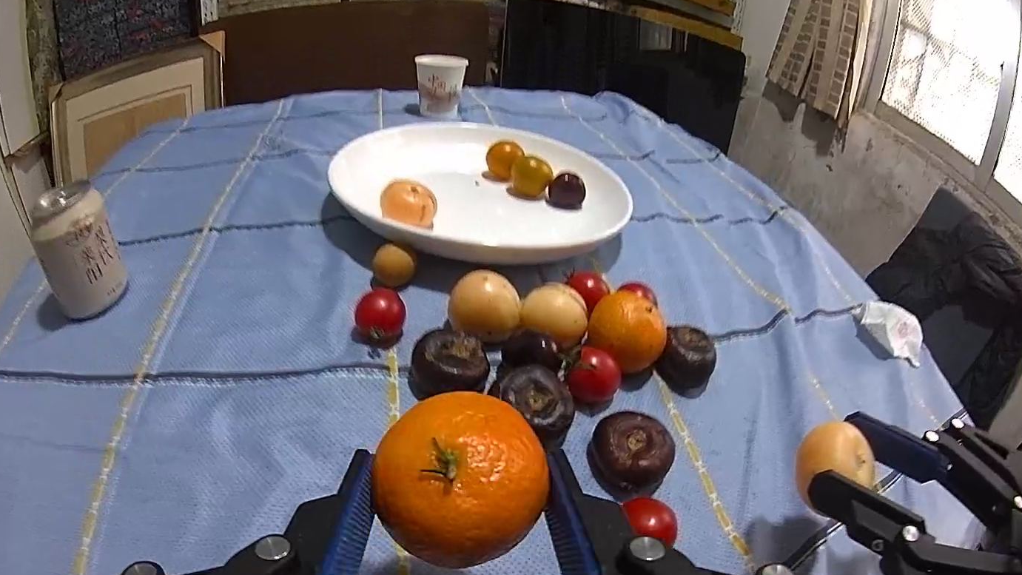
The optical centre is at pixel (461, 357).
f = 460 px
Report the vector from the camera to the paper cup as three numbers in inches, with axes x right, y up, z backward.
[-1.1, 14.3, -20.6]
